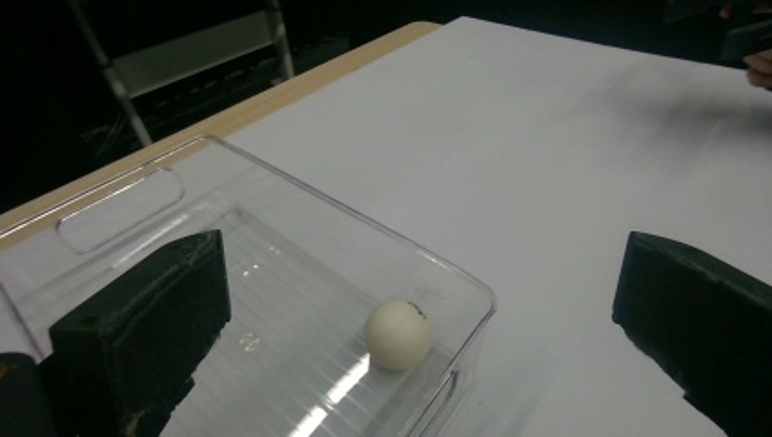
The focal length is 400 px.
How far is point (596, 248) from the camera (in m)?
0.32
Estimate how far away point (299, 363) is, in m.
0.26
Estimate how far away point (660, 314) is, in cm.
7.8
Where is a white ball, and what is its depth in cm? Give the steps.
Location: (397, 335)
Opposite edges: (397, 301), (397, 370)
Span in pixels = 370 − 301 = 69 px
True span ≈ 3.9 cm
Distance from the camera = focal length × true span ÷ span in pixels = 400 × 3.9 ÷ 69 = 22.6 cm
